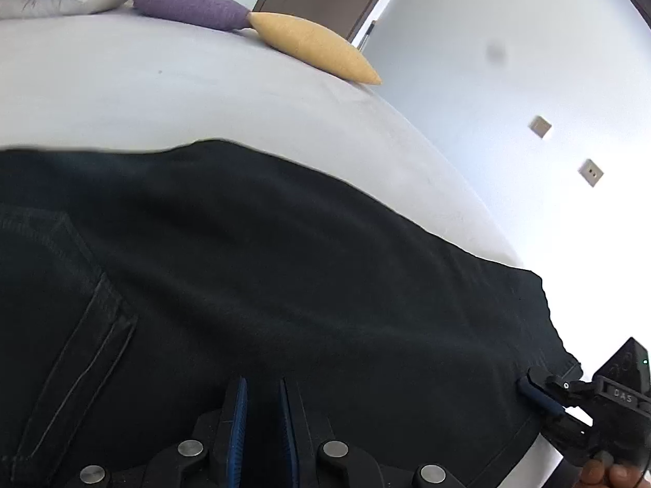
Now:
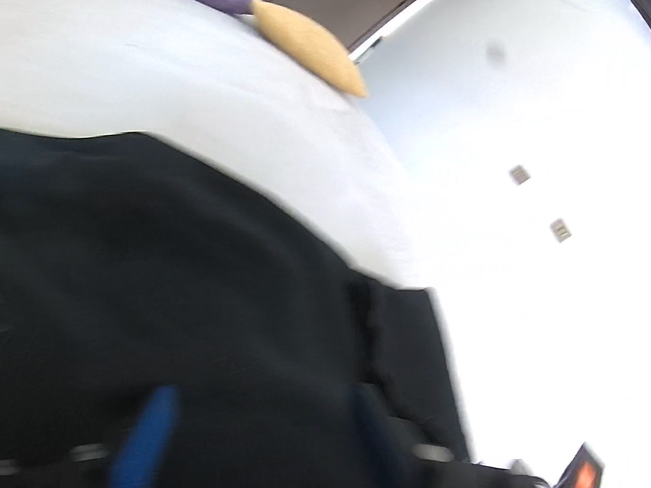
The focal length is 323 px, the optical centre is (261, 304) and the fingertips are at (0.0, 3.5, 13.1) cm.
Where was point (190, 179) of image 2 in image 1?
[271, 174]
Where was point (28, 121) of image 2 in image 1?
[105, 142]
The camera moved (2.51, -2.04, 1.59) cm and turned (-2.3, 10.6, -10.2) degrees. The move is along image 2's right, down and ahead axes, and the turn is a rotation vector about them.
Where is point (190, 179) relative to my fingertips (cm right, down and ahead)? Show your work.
In image 1: (271, 174)
Lens distortion: too large to triangulate
Depth ≈ 19.1 cm
Right of the camera ≈ -4.5 cm
Down from the camera ≈ -8.0 cm
Offset = (right, down, depth) - fingertips = (-4.5, -8.0, 19.1) - (0.0, 3.5, 13.1) = (-4.5, -11.5, 6.0) cm
If I closed now, would that point be between the fingertips? no
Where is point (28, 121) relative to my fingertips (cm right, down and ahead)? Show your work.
In image 1: (105, 142)
Lens distortion: too large to triangulate
Depth ≈ 15.8 cm
Right of the camera ≈ -16.8 cm
Down from the camera ≈ -13.2 cm
Offset = (right, down, depth) - fingertips = (-16.8, -13.2, 15.8) - (0.0, 3.5, 13.1) = (-16.8, -16.7, 2.7) cm
If I closed now, would that point be between the fingertips? no
